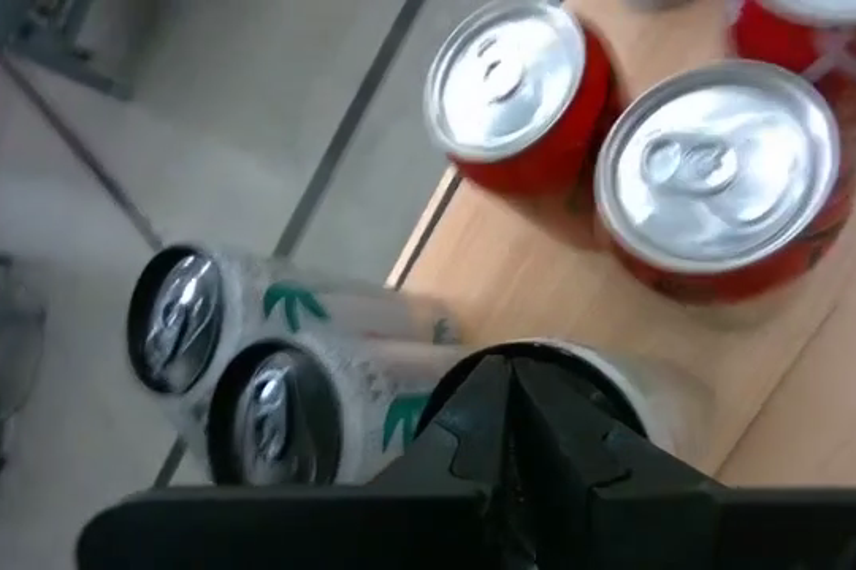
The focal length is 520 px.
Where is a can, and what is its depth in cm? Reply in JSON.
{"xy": [723, 206], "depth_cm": 12.3}
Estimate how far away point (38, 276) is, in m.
2.501
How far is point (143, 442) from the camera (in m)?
1.920
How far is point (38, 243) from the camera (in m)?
2.544
